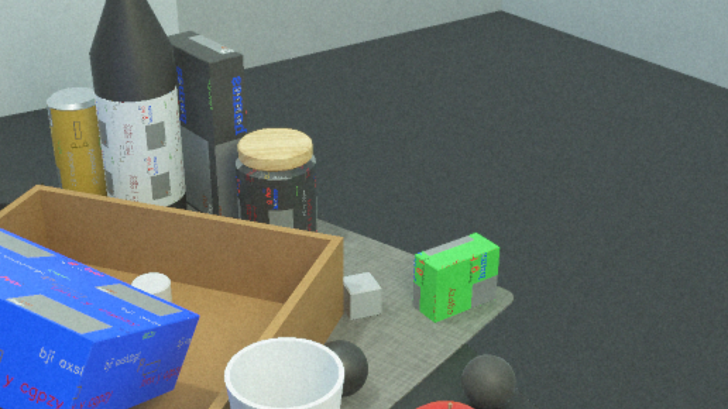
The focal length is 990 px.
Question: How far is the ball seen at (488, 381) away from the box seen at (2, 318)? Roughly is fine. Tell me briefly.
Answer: About 0.34 m apart.

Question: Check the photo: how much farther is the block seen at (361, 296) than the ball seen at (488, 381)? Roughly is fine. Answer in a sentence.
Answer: That's about 0.11 m.

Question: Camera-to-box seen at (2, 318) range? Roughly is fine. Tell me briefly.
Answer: Estimated at 0.57 m.

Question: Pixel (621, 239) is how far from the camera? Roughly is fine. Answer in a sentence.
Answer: It's roughly 2.45 m from the lens.

